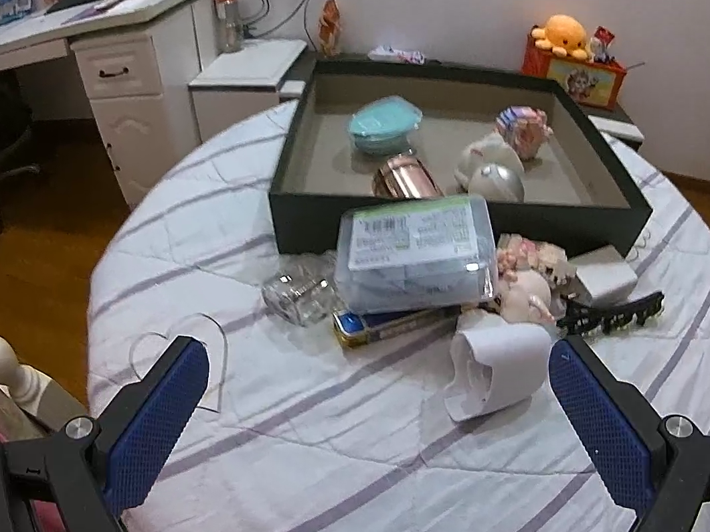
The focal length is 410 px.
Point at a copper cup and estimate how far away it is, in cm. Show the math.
Pixel: (405, 176)
Edge pixels: (373, 176), (431, 176)
Span in pixels = 431 − 373 = 58 px
Real span ≈ 4.2 cm
Depth = focal length × real span ÷ span in pixels = 410 × 4.2 ÷ 58 = 29.7 cm
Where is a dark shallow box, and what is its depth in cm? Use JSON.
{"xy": [565, 216], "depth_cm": 26.1}
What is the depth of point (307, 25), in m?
1.365
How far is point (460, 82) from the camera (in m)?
0.435
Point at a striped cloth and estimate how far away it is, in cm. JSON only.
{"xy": [326, 509], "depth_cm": 16.3}
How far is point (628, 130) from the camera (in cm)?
113.5
